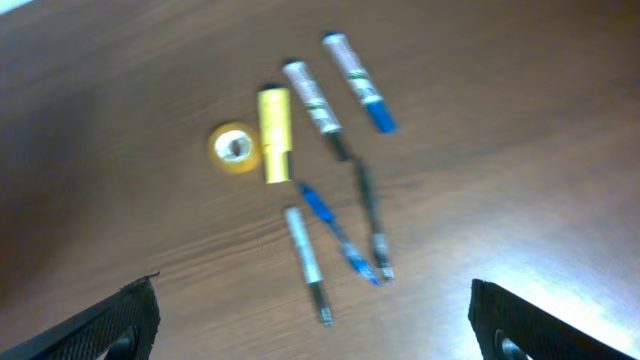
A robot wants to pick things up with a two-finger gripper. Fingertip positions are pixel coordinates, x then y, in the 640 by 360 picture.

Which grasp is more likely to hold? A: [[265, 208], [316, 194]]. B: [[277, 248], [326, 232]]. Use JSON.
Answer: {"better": "B", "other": "slips"}

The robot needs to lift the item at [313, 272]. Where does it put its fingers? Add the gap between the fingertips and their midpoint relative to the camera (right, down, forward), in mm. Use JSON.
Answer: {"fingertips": [[291, 259], [320, 249]], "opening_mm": 36, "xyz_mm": [-13, 85, 368]}

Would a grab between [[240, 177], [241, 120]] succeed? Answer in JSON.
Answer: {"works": true}

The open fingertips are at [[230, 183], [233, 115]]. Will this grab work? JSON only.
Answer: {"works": true}

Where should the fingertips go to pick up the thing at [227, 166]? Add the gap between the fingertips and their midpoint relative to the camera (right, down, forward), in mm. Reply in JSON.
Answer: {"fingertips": [[233, 184], [236, 113]], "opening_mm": 86, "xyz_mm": [-97, -36, 386]}

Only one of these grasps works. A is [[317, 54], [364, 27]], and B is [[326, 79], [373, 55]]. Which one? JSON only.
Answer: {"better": "B", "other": "off_balance"}

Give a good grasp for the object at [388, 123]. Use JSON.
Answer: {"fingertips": [[344, 90], [371, 75]]}

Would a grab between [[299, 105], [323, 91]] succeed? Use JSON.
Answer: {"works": true}

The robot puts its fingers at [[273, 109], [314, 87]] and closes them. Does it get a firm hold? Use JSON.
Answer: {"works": false, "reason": "blocked"}

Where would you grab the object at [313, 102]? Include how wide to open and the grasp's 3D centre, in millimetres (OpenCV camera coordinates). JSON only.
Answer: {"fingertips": [[301, 113], [329, 98]], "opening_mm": 37, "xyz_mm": [-2, -87, 385]}

